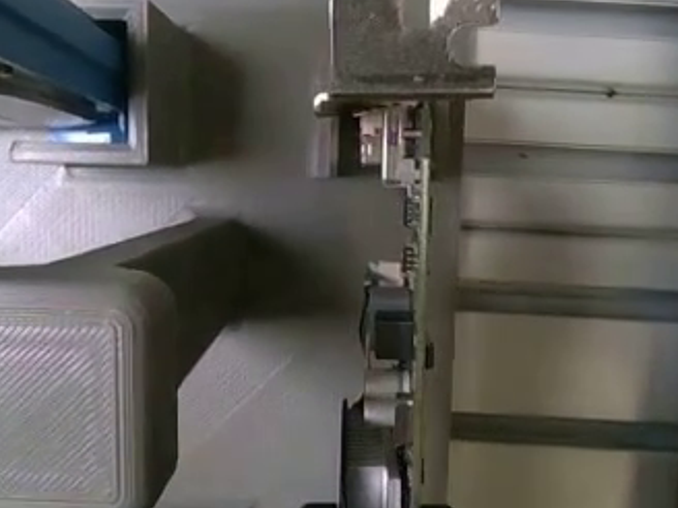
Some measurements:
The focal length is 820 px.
Operator: State how much farther from the camera the spot at (509, 7) is than the spot at (381, 422). Measure in centimeters. No need to be exact. Just the number.
Robot: 9
Operator: the camera and the spot at (120, 21) more than 40cm apart?
Robot: no
Operator: how much farther is the spot at (75, 118) compared to the spot at (23, 314)
Measure in centimeters. No need to be exact. Just the number.
Robot: 9
Operator: Along the viewing direction, how far away is the spot at (189, 112)? Measure in centimeters. No need to be exact. Just the number.
Robot: 23
